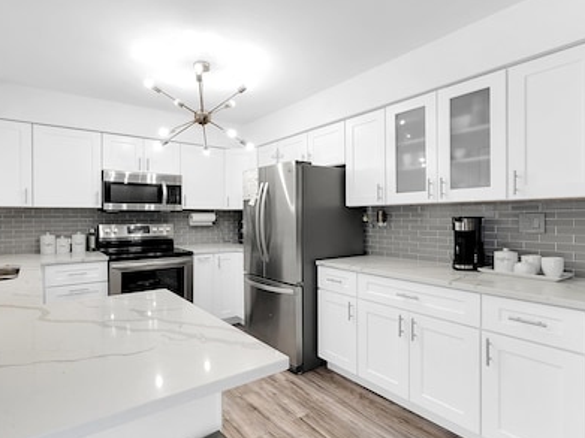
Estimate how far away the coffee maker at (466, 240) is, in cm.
239.5
